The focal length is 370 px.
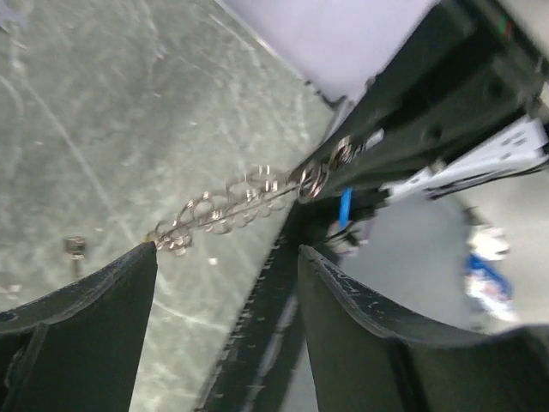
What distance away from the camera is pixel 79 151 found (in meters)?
0.461

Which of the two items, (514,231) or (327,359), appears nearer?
(327,359)

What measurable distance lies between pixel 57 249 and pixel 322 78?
2.047ft

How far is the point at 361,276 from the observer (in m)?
0.684

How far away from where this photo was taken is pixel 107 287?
0.305 ft

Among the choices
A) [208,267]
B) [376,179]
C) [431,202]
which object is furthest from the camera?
[431,202]

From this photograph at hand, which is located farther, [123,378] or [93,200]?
[93,200]

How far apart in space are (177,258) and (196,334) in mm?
103

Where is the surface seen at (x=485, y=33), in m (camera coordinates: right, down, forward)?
(0.096, -0.078, 0.177)

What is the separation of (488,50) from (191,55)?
529mm

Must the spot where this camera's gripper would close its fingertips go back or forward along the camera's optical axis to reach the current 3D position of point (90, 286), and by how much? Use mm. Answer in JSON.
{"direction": "back", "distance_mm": 55}

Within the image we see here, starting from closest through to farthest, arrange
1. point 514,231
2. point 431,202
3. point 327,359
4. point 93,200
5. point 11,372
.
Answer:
point 11,372, point 327,359, point 93,200, point 431,202, point 514,231

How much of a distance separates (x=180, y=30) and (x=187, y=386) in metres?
0.553

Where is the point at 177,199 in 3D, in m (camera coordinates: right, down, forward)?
(-0.140, -0.009, 0.521)

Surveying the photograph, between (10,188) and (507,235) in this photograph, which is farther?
(507,235)

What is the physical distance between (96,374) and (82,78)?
1.694ft

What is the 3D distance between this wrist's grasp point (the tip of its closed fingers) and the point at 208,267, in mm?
385

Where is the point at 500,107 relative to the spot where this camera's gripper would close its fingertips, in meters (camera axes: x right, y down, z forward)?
(0.122, -0.063, 0.029)

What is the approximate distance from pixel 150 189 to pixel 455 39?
417mm

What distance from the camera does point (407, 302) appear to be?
2.419 ft

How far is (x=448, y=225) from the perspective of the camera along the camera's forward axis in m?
0.902

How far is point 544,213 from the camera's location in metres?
1.027

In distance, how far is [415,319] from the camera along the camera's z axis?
8.1cm

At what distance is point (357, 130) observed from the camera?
214mm

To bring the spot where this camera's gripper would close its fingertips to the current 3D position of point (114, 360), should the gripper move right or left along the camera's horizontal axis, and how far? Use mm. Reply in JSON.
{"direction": "left", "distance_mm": 23}

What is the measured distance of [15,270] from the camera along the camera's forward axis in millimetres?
383

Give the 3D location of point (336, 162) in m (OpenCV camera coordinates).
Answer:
(0.036, -0.025, 0.222)
